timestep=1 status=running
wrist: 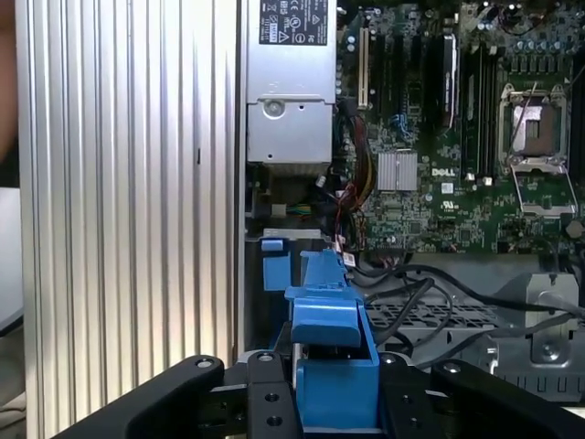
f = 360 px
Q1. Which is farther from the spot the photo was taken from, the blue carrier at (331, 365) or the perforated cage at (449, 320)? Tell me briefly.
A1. I'd go with the perforated cage.

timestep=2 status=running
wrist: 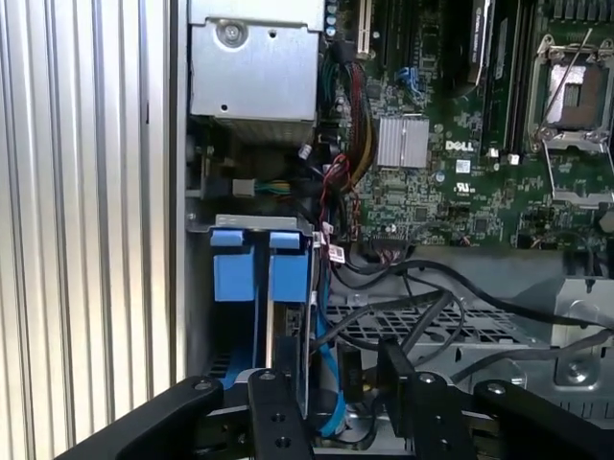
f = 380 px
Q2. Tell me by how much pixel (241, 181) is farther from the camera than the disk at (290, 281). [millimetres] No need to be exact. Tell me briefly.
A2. About 43 mm further away.

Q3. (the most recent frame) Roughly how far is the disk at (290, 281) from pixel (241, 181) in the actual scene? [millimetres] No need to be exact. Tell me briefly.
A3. approx 83 mm

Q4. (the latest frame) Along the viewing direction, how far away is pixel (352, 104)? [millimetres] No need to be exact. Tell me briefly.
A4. Its depth is about 267 mm.

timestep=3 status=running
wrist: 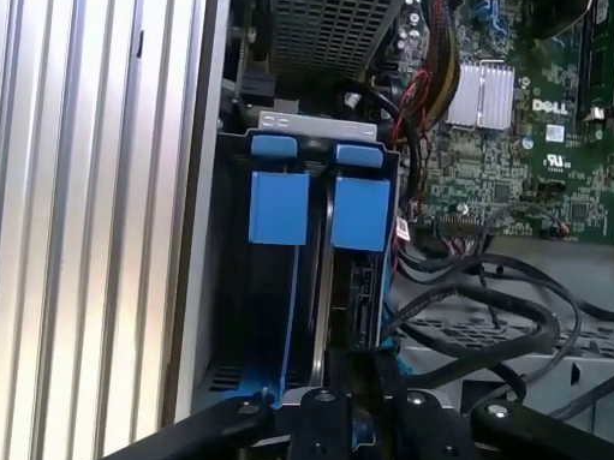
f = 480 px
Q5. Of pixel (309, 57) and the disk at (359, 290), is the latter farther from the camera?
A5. No.

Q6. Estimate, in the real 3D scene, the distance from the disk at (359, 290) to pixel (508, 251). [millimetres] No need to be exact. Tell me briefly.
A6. About 192 mm.

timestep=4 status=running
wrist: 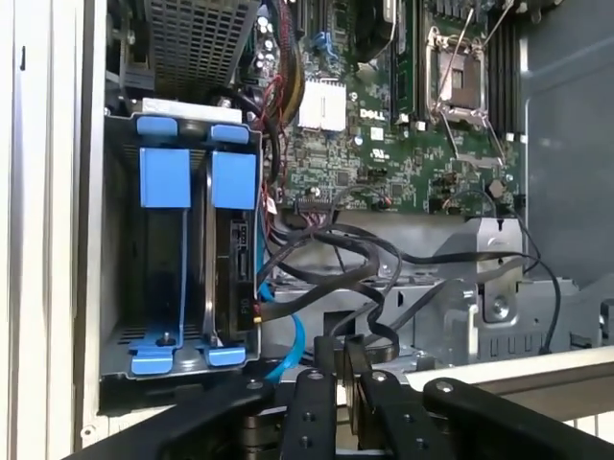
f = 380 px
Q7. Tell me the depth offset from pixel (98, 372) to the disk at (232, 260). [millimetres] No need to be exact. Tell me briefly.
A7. Close to 35 mm.

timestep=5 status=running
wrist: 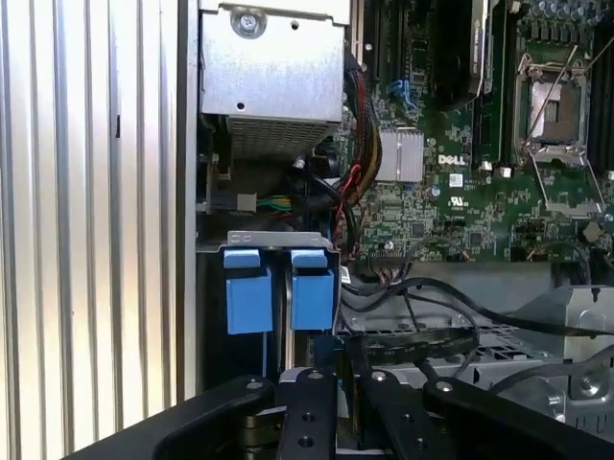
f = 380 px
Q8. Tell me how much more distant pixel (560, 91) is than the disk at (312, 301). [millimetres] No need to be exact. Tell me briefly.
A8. I'd say 169 mm.

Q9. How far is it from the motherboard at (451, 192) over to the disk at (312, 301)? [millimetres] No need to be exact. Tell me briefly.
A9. 215 mm or so.

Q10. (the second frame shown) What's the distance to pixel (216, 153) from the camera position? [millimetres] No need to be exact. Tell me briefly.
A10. It's 227 mm away.

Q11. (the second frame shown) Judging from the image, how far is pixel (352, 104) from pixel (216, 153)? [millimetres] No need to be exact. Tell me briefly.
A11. Around 105 mm, point to point.

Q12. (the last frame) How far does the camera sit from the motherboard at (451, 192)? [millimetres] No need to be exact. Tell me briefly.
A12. Close to 341 mm.

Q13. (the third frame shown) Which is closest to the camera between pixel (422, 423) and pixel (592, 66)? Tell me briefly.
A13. Pretty sure it's pixel (422, 423).

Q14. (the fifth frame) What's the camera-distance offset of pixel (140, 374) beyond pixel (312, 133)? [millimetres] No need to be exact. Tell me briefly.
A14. That's about 118 mm.

